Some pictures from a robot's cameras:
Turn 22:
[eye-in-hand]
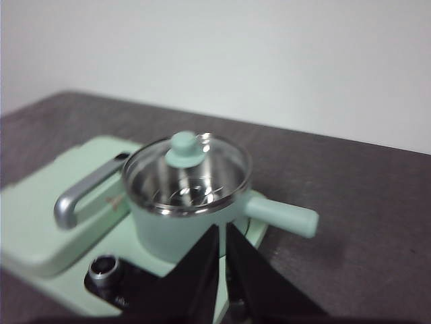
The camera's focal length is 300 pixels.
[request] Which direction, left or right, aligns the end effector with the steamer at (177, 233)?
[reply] left
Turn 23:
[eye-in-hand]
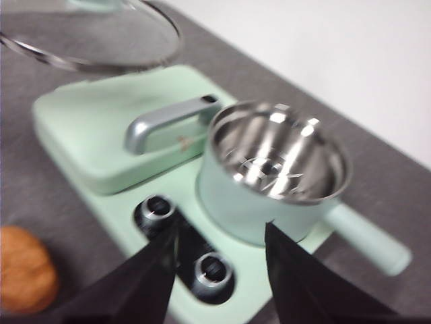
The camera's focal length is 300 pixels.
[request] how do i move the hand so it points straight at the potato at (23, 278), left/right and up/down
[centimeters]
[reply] 17.6 cm left; 12.3 cm down
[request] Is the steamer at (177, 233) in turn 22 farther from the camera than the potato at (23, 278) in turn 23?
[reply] yes
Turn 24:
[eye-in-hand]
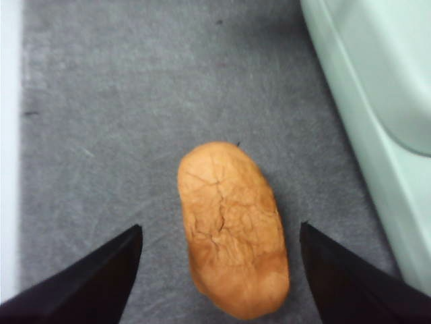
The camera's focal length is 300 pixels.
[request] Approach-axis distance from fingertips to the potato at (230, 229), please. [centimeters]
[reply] 1.8 cm
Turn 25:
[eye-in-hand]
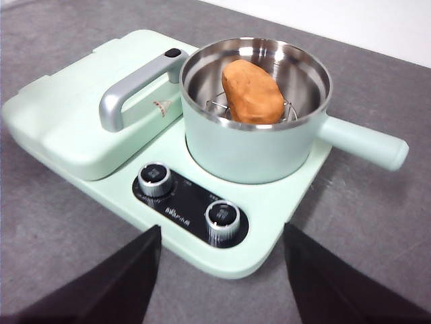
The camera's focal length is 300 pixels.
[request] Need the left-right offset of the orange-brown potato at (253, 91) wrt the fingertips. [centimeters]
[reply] 3.2 cm right
